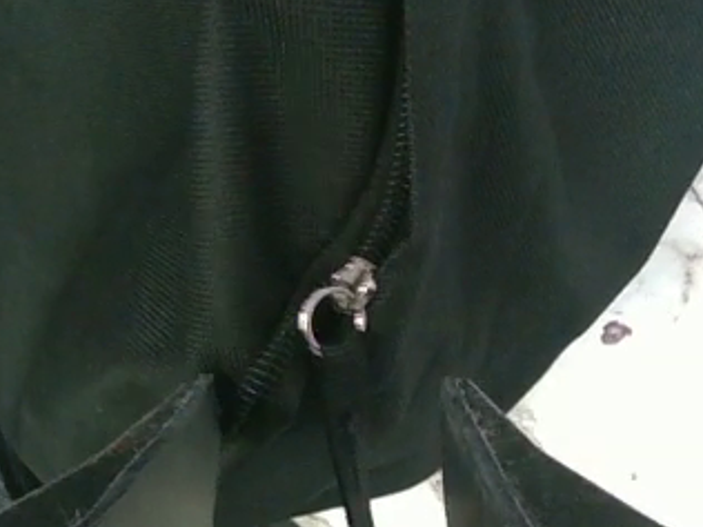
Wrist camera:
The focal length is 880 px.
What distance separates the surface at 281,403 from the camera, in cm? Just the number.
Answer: 17.6
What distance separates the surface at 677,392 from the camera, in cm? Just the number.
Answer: 27.7
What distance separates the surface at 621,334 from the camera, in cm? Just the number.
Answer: 28.0
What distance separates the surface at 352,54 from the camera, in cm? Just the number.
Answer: 15.3
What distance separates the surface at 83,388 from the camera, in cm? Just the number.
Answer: 24.6
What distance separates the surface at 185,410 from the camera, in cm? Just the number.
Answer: 12.5
